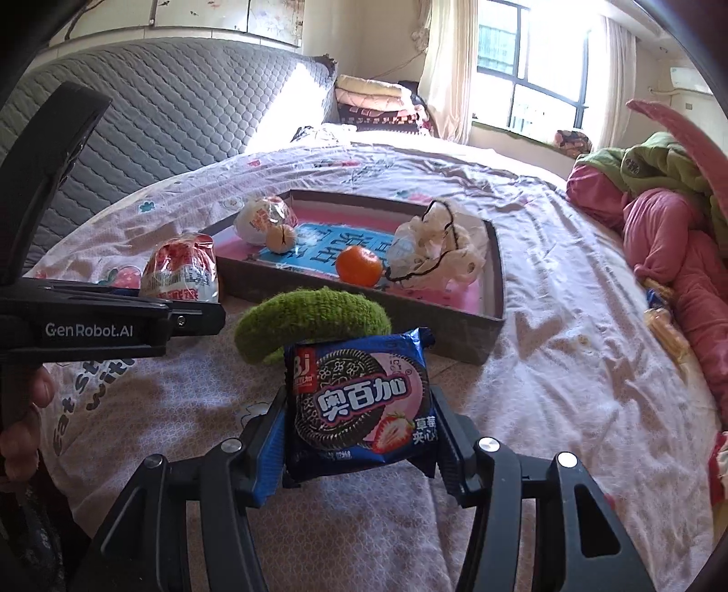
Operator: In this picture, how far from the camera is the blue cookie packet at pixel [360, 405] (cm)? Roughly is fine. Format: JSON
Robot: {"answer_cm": 10}
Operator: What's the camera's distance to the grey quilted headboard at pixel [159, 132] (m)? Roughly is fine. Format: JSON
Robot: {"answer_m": 0.54}
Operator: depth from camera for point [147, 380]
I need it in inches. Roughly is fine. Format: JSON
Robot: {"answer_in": 6}
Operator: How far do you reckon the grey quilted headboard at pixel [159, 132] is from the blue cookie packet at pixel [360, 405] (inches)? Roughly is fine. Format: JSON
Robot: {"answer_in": 38}
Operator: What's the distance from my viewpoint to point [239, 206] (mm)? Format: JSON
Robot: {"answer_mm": 406}
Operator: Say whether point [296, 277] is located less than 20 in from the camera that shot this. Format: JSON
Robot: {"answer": true}
